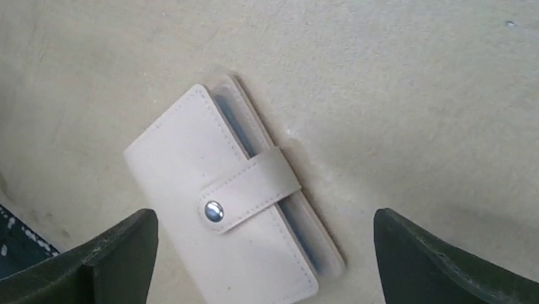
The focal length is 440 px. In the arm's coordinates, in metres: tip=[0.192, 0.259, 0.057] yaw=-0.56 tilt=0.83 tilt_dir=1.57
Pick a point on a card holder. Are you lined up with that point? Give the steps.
Card holder: at (212, 173)
Spot straight below the gripper: (323, 186)
Error right in the image ~ -0.048 m
Error up in the image ~ 0.004 m
Image right, in the arm's axes = (cos(yaw), sin(yaw)) = (cos(-0.56), sin(-0.56)) = (0.847, -0.531)
Image up, in the arm's axes = (-sin(yaw), cos(yaw)) = (0.531, 0.847)
Move = error right * image right + error up * image up = -0.048 * (0.847, -0.531) + 0.004 * (0.531, 0.847) = (-0.039, 0.029) m
New position = tip + move = (0.192, 0.259) + (-0.039, 0.029) = (0.153, 0.288) m
Length of the move = sqrt((-0.039)**2 + 0.029**2) = 0.049 m
Lined up (within 0.02 m)? 0.049 >= 0.02, so no
